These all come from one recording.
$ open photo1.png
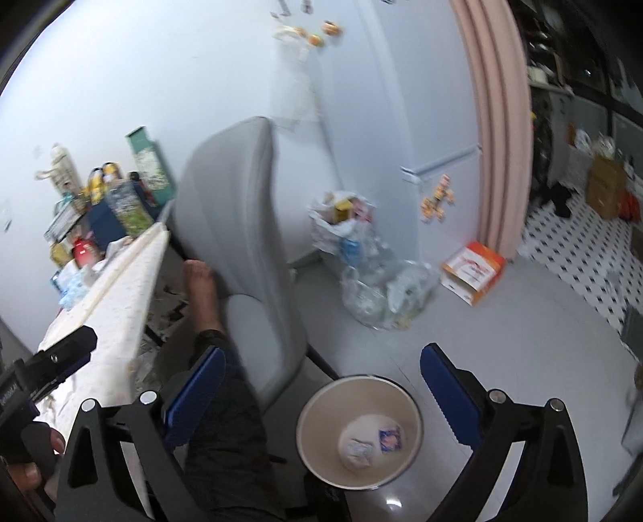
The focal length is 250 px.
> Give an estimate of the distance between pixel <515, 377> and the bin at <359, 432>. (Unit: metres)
0.616 metres.
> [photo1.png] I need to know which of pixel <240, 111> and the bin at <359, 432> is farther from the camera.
Pixel <240, 111>.
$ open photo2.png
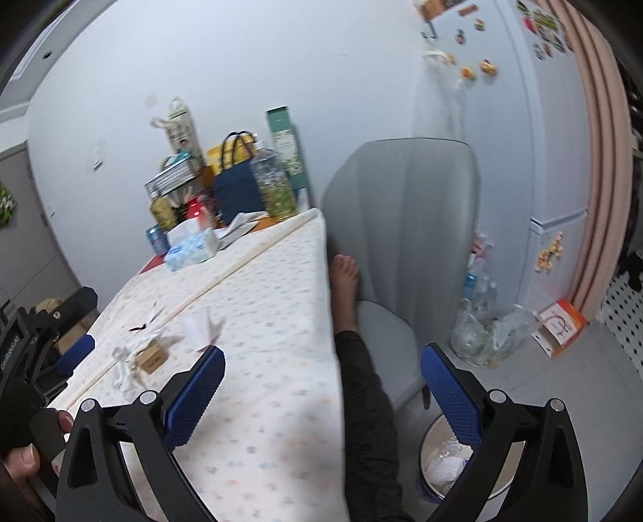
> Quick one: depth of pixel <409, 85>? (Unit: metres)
0.788 metres.
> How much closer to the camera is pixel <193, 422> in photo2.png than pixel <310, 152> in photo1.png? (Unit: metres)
1.003 metres.
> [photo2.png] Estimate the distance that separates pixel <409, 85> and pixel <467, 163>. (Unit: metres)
0.780 metres.
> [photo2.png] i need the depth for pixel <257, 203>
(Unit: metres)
0.715 metres.
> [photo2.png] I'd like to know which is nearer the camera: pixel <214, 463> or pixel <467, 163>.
Pixel <214, 463>.
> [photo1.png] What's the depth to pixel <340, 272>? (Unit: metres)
1.152 metres.
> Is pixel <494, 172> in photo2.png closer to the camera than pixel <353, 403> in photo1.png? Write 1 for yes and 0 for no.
0
